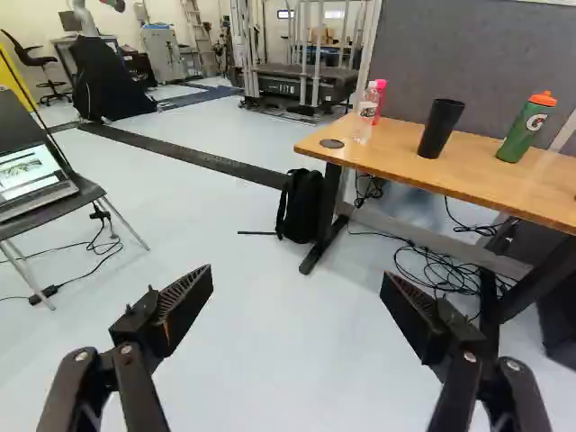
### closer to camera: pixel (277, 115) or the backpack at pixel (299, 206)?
The backpack at pixel (299, 206).

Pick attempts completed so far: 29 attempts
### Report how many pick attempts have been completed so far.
29 pick attempts have been completed so far.

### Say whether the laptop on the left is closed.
No, the laptop is open with its screen lit.

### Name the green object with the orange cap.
A sports water bottle

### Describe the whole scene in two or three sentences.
The photo shows a lab or workshop with a pale, glossy floor, and two black gripper fingers are visible at the bottom. On the right is a wooden-topped table holding bottles and a dark cup, with cables on the floor beneath it. A laptop sits on a chair at the left, and racks, a ladder and other equipment stand in the background.

